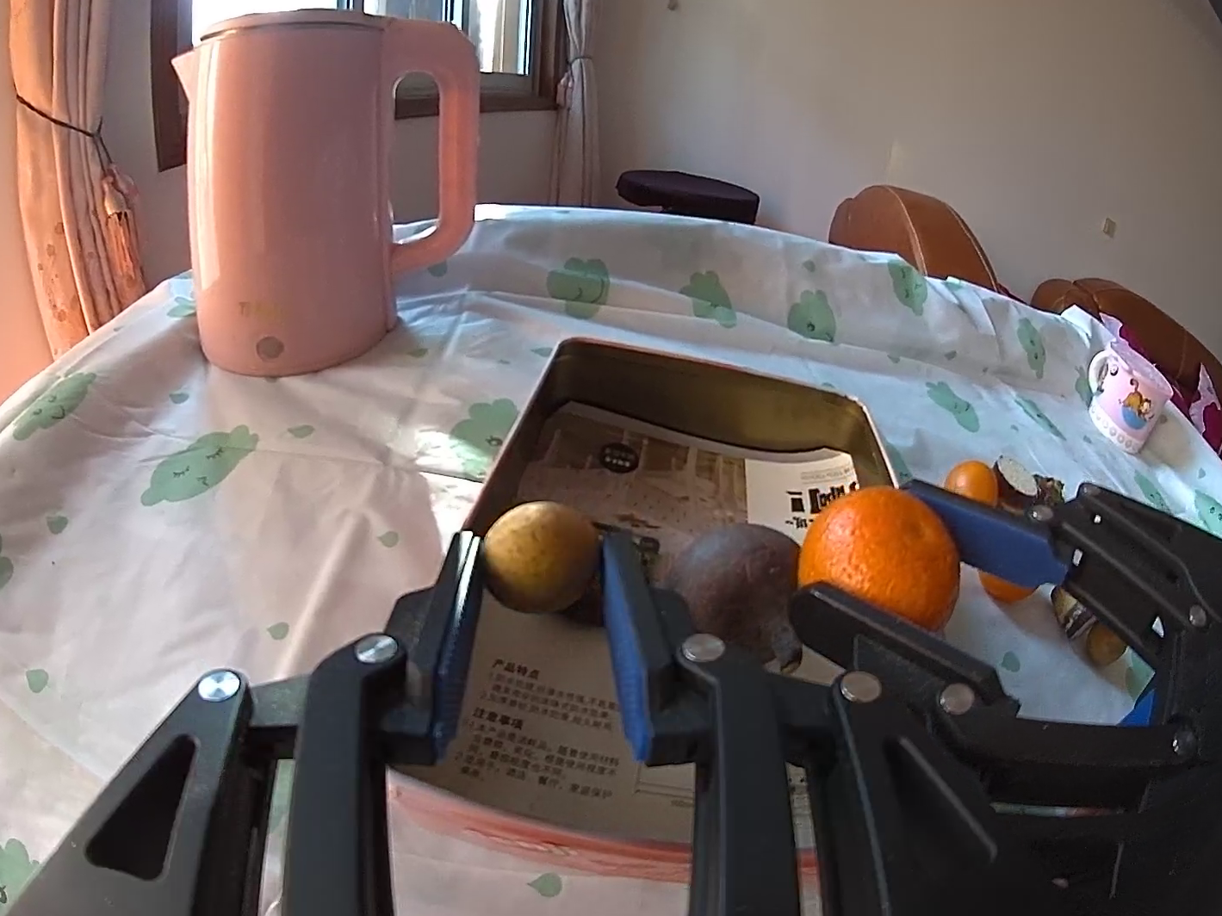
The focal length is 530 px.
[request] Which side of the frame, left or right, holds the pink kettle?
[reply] left
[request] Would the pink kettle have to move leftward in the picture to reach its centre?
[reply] no
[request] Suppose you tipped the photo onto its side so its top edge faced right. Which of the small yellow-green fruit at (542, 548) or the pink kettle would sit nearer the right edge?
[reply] the pink kettle
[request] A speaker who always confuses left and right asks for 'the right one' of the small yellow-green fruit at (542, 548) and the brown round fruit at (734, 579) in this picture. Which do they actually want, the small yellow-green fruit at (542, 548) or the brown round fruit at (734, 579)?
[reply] the small yellow-green fruit
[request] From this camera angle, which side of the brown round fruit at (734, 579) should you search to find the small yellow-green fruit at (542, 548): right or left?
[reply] left
